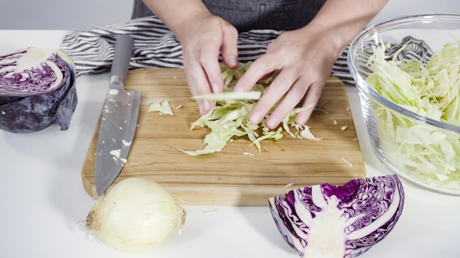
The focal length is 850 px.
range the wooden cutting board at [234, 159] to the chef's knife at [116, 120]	18.5 cm
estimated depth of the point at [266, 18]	148.1 cm
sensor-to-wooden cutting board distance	117.3 cm
